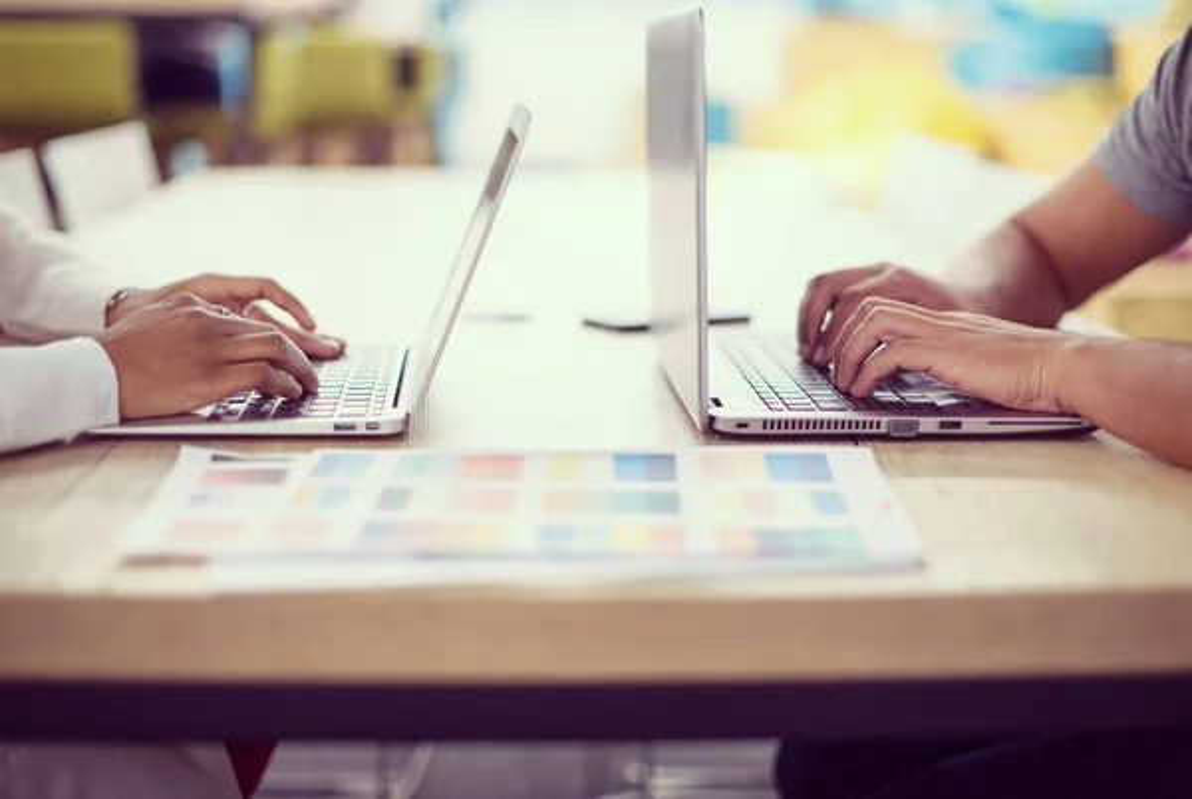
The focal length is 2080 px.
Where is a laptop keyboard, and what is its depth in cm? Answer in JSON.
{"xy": [821, 392], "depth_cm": 123.9}
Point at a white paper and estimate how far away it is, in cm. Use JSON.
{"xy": [523, 513], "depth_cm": 102.5}
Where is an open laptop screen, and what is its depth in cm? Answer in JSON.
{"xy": [467, 257], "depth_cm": 121.4}
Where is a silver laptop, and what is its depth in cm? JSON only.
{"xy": [362, 368], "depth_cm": 131.6}
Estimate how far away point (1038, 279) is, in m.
1.475
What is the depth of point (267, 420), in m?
1.171
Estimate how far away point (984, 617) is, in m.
0.942
